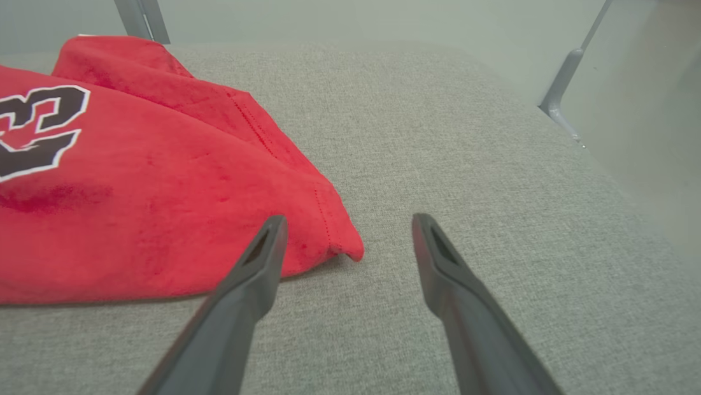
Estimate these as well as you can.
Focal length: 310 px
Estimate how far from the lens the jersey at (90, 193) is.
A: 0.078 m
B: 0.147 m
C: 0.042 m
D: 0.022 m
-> B
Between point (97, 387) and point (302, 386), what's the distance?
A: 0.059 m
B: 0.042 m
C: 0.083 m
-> C
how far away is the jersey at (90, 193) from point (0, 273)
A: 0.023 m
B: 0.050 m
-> B
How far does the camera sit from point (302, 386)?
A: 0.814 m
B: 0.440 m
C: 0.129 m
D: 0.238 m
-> C
